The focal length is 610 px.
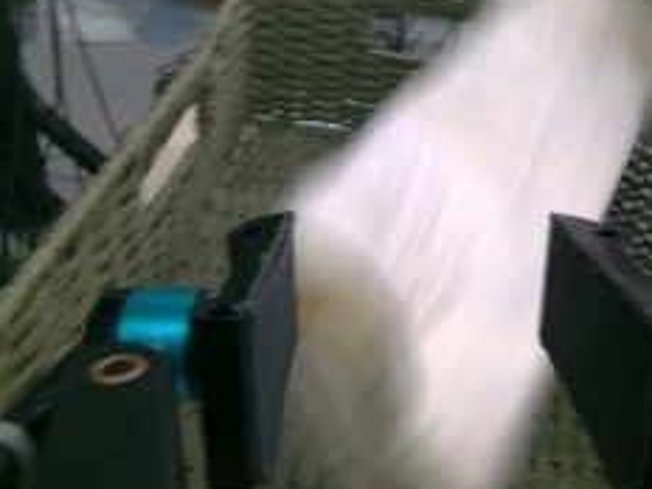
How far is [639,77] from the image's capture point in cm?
25.5

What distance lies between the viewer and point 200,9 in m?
2.508

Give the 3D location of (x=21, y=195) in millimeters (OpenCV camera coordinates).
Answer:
(-583, -95, 1204)

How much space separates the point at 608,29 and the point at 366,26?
0.192 meters

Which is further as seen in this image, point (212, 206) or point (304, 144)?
point (304, 144)

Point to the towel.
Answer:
(470, 262)

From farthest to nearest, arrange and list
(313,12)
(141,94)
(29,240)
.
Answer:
(141,94) → (29,240) → (313,12)

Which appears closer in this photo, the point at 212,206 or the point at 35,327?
the point at 35,327

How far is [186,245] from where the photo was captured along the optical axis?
1.083ft

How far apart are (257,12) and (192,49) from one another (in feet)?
6.356

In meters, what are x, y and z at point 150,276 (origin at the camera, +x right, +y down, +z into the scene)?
(-0.076, 0.014, 0.271)

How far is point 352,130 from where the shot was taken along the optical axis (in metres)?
0.459

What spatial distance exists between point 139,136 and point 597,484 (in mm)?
230

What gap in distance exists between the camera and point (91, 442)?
5.8 cm

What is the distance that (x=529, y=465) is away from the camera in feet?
0.838

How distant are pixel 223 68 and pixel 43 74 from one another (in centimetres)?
186.9

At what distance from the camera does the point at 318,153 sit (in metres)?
0.440

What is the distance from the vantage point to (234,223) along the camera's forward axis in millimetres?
370
